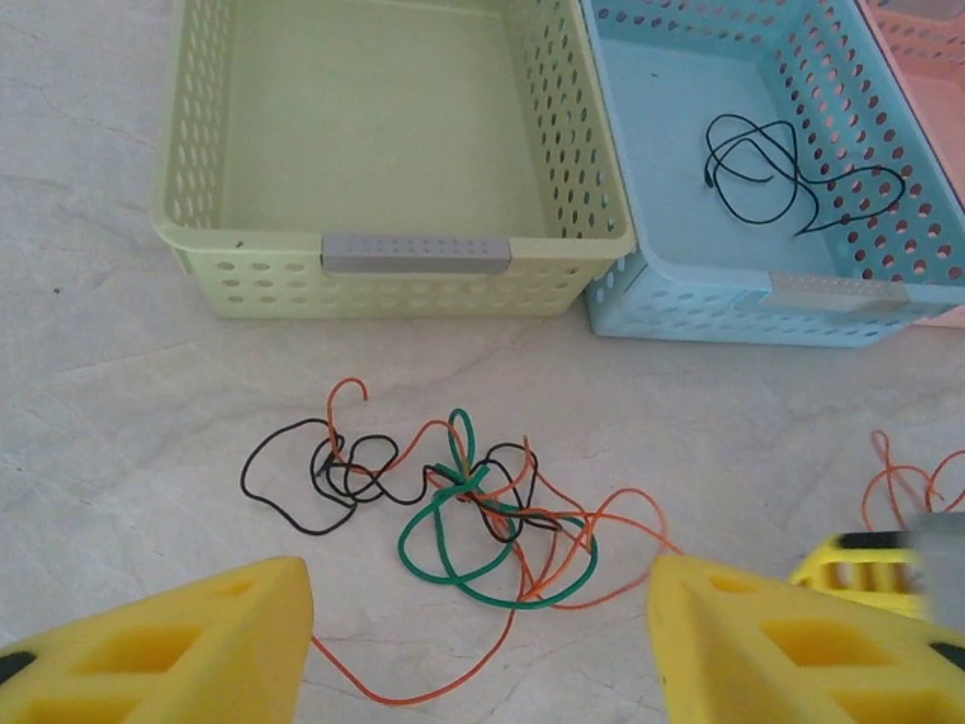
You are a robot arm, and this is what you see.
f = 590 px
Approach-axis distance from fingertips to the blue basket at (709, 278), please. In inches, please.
7.5

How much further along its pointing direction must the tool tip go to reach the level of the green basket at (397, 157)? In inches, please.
12.6

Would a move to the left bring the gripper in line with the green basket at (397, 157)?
yes

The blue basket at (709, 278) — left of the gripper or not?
no

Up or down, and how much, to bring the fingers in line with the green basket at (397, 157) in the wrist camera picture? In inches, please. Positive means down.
-1.0

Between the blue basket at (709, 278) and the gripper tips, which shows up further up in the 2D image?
the blue basket at (709, 278)

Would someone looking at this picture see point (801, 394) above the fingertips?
yes

